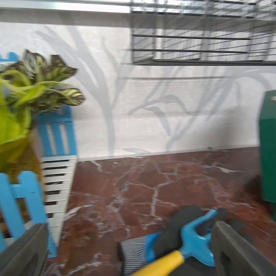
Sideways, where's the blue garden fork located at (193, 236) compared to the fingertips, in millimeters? 117 right
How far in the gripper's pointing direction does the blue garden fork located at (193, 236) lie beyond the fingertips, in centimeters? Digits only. 13.2
